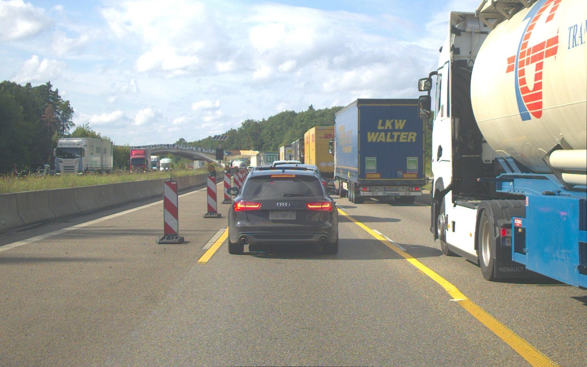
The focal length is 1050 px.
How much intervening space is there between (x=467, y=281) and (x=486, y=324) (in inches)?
146

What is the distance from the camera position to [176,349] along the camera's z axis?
8.64 meters

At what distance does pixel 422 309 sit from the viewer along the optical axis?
1118 centimetres

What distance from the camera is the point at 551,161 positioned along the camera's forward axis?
12342mm

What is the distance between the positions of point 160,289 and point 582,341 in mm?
5480

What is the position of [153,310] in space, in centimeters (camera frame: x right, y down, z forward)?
(-145, 136, 1099)

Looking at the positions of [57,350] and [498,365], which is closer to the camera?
[498,365]

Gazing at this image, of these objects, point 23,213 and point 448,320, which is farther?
point 23,213

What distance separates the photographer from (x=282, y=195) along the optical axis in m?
16.9

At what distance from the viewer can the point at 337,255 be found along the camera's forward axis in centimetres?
1737

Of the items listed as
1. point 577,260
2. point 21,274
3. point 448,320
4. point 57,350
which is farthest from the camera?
point 21,274

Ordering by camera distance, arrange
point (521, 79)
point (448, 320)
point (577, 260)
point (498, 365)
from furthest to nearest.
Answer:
point (521, 79)
point (448, 320)
point (577, 260)
point (498, 365)

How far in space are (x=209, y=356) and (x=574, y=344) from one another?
10.3 ft

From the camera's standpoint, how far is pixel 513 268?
12.9 metres

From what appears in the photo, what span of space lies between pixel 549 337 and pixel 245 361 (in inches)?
114

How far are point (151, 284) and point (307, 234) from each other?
13.0ft

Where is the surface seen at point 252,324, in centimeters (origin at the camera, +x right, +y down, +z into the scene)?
(-38, 137, 1005)

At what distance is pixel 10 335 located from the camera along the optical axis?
361 inches

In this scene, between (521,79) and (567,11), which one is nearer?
(567,11)

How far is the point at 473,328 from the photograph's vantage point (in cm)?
988

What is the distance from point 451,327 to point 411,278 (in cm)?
433

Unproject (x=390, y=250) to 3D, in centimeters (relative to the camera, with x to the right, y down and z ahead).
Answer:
(176, 125, 1857)

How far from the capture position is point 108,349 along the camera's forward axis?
8.48 m
